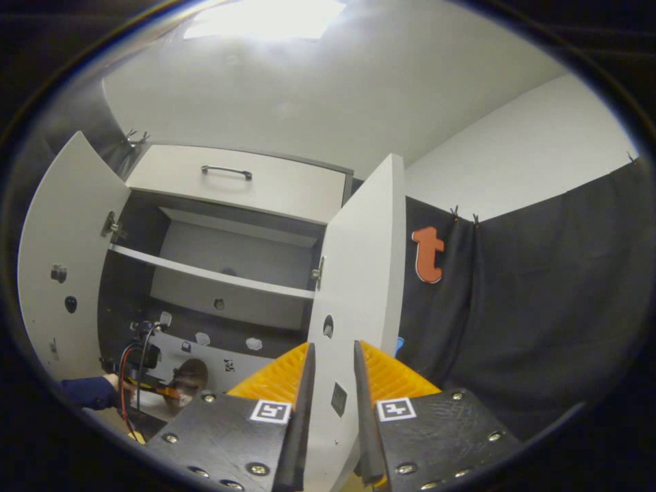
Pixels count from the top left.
which one closer to camera, the surface at column 278, row 121 or the surface at column 225, row 279? surface at column 225, row 279
The surface at column 380, row 254 nearer to the lens than the surface at column 410, row 211? Yes or no? yes
Between the surface at column 191, row 234 and the surface at column 481, row 228, which is at greater depth? surface at column 481, row 228
Estimate the distance that separates the surface at column 225, row 279 and the surface at column 278, row 121. [meters] Number only. 1.931
